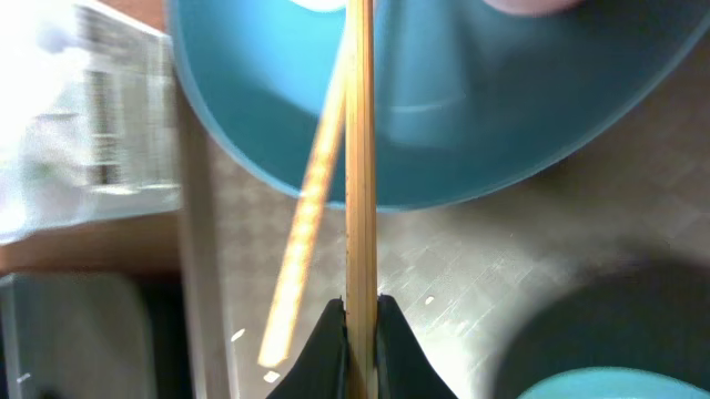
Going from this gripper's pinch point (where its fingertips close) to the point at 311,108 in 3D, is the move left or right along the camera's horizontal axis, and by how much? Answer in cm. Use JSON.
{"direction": "left", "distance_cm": 2.0}

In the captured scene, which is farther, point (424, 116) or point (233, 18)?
point (233, 18)

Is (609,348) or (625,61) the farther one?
(609,348)

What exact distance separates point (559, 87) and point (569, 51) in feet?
0.050

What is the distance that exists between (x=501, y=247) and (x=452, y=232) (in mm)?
22

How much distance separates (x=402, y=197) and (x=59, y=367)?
1.147ft

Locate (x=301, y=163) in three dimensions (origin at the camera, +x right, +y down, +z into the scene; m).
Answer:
(-0.021, -0.014, 0.147)

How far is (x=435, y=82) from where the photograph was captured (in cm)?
15.8

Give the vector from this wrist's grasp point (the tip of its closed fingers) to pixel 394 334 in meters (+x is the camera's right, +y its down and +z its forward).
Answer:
(0.009, -0.006, -0.018)

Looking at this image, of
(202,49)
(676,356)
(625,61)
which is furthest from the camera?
(202,49)

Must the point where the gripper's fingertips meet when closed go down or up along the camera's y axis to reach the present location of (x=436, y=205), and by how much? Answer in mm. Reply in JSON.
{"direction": "up", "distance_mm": 33}

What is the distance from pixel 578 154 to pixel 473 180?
0.057m

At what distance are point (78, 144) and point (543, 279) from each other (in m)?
0.211

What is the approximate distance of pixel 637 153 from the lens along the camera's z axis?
0.131 metres

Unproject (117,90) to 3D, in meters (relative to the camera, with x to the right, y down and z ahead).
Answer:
(-0.119, -0.054, 0.180)

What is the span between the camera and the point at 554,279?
0.143 m

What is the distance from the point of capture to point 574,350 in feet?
0.461

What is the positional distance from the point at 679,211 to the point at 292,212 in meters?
0.164

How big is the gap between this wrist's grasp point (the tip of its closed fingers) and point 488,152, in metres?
0.078

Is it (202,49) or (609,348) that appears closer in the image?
(609,348)

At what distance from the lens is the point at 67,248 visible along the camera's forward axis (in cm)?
29.1

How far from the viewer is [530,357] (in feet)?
0.483

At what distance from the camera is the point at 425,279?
166 millimetres

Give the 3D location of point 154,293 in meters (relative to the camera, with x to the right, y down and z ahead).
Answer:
(-0.112, 0.054, 0.202)

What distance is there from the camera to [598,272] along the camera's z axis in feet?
0.449

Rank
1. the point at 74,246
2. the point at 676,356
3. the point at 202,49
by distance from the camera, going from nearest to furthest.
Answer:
the point at 676,356, the point at 202,49, the point at 74,246

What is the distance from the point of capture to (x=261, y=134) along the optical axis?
0.155 m
